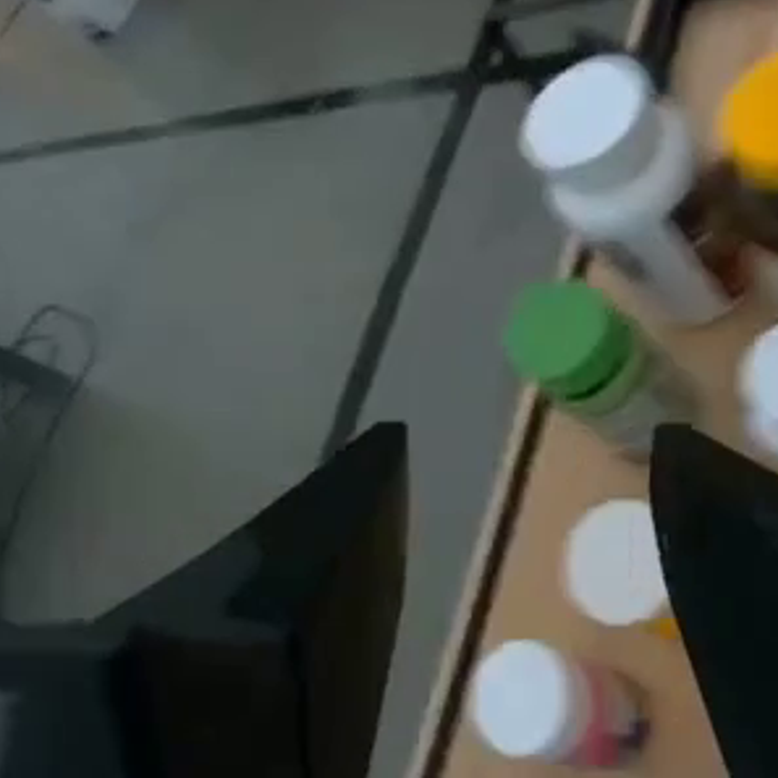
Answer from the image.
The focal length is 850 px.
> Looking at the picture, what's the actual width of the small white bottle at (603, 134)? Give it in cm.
Roughly 5 cm
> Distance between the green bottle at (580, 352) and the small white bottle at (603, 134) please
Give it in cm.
Roughly 8 cm
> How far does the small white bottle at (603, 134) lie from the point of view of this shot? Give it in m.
Roughly 0.31 m
